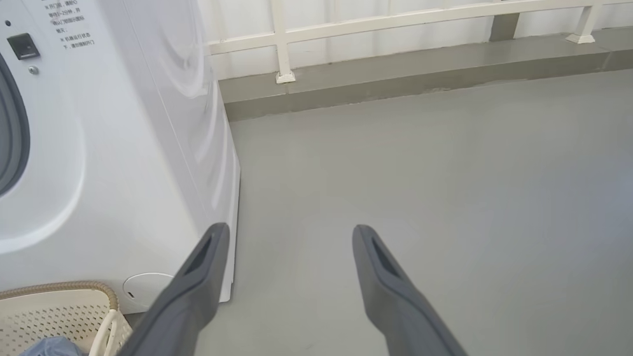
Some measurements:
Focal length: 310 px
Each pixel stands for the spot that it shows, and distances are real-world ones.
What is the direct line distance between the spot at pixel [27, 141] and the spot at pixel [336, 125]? 0.787 meters
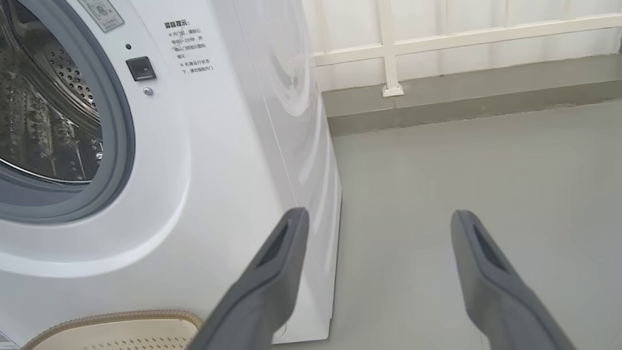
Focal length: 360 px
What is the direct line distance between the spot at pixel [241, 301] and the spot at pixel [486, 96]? 1.136 meters
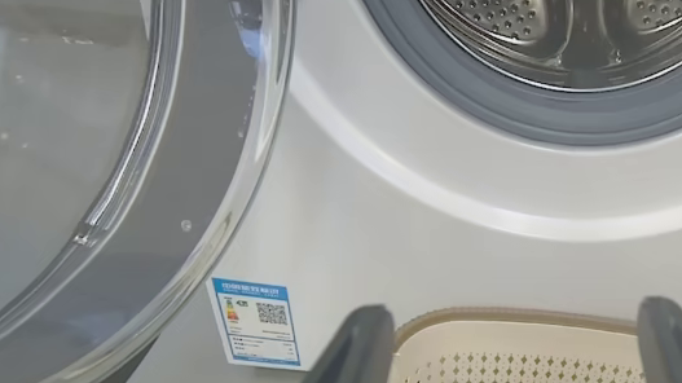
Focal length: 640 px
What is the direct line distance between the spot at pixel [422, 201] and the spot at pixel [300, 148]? 0.094 meters
